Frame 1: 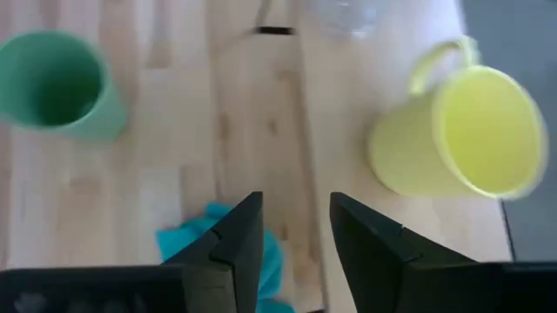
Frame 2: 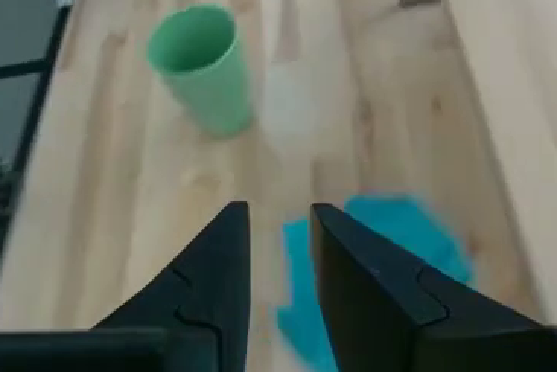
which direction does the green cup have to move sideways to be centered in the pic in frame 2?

right

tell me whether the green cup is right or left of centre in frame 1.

left

